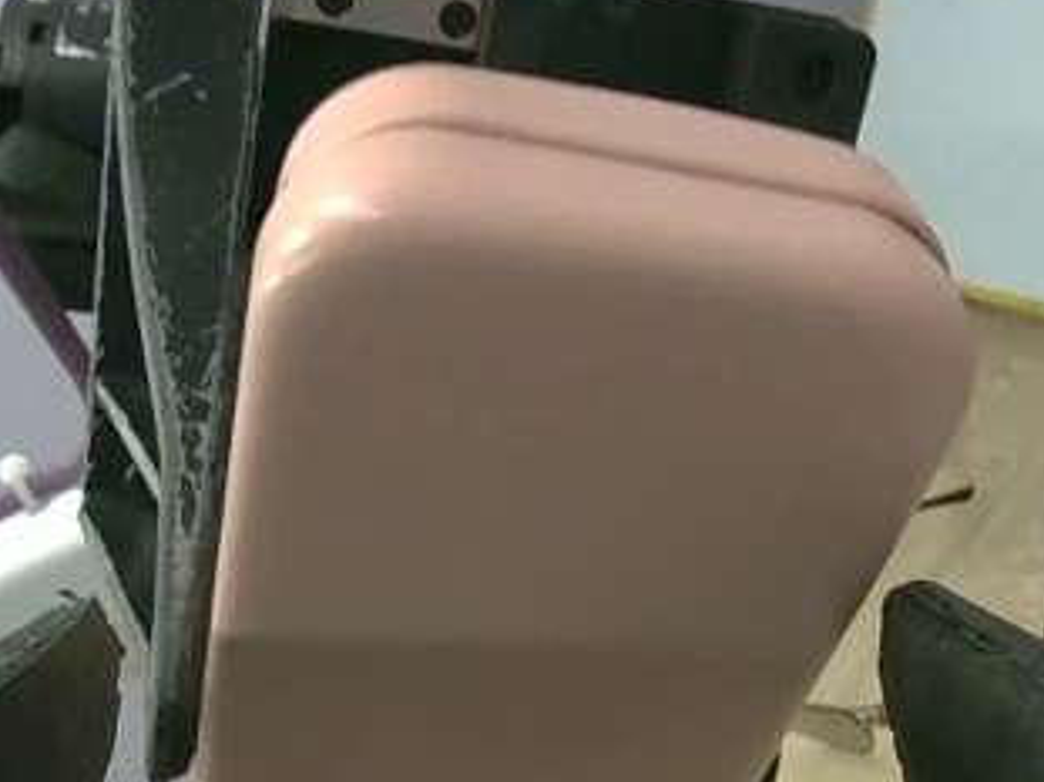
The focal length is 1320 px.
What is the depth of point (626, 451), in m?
0.122
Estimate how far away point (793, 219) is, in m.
0.116
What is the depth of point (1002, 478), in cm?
61.7
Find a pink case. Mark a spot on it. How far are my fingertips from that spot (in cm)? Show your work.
Where the fingertips would meet: pixel (492, 594), depth: about 15.0 cm
Pink case: pixel (609, 367), depth: about 11.5 cm
Forward = object depth - fingertip depth = 11.5 - 15.0 = -3.5 cm
Right of the fingertips: about 1.0 cm
Down from the fingertips: about -2.3 cm
Total distance = sqrt(forward^2 + right^2 + down^2) = sqrt((-3.5)^2 + 1.0^2 + (-2.3)^2) = 4.3 cm
